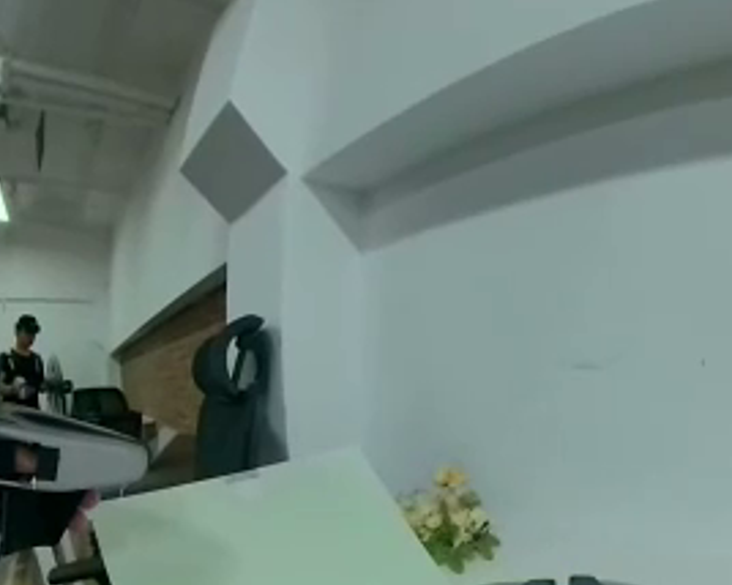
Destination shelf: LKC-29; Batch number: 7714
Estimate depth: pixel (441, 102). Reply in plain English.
Pixel (441, 102) has a depth from the camera of 67.8 cm.
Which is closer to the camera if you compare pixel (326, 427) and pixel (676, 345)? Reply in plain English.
The nearer to the camera, of pixel (326, 427) and pixel (676, 345), is pixel (676, 345).
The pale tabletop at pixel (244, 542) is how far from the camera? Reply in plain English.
The pale tabletop at pixel (244, 542) lies at roughly 40.0 cm from the camera.
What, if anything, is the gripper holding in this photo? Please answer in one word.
Nothing
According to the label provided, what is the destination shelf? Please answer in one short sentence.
The destination shelf is LKC-29.
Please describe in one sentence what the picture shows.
The picture shows an indoor space with pale walls, a light surface beside a bunch of yellowish flowers, a dark object against the wall, and a person in a dark cap in the background.
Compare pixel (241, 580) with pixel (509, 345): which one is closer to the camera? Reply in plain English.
Pixel (241, 580) and pixel (509, 345) differ in depth, and the closer of them is pixel (241, 580).
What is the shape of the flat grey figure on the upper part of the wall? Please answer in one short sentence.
The grey figure is diamond-shaped.
